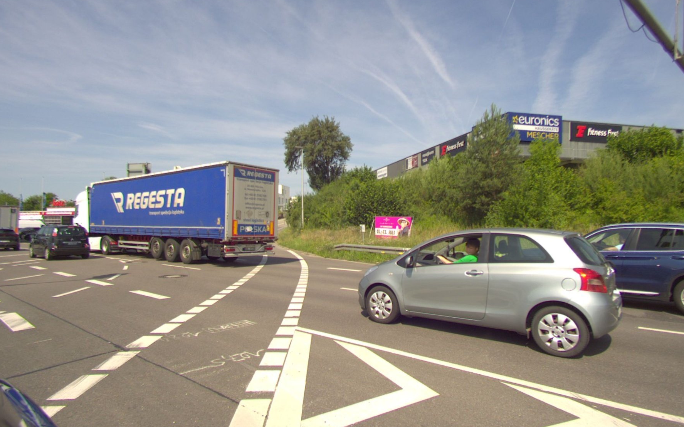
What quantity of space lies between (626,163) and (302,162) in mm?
37618

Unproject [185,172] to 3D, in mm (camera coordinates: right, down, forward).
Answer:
(-6487, -1654, 15867)

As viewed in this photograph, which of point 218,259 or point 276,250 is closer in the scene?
point 276,250

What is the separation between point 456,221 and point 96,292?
2429 cm

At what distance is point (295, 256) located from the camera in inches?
867

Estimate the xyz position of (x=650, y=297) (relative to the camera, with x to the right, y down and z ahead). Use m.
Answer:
(3.16, 0.84, 4.00)

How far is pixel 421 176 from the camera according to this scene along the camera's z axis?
32648 millimetres

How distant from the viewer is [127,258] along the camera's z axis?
19060 millimetres

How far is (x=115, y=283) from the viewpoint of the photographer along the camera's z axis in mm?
10486

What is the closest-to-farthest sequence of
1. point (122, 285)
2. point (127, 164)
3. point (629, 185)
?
1. point (122, 285)
2. point (629, 185)
3. point (127, 164)

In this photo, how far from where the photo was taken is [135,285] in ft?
33.3

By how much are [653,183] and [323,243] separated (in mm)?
21233

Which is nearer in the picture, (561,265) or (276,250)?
(561,265)

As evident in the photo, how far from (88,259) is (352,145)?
137ft

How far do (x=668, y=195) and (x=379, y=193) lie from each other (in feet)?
58.7

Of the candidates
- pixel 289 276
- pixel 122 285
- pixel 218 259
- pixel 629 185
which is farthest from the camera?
pixel 629 185

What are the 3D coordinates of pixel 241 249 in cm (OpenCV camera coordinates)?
(-367, 129, 1398)

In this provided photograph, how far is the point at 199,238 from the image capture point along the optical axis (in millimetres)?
15287

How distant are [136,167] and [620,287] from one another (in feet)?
105

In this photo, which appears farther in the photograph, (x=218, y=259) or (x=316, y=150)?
(x=316, y=150)

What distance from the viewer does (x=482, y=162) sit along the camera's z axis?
88.3 feet

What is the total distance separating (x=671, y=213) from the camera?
21233 mm

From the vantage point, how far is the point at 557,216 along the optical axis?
2364 cm
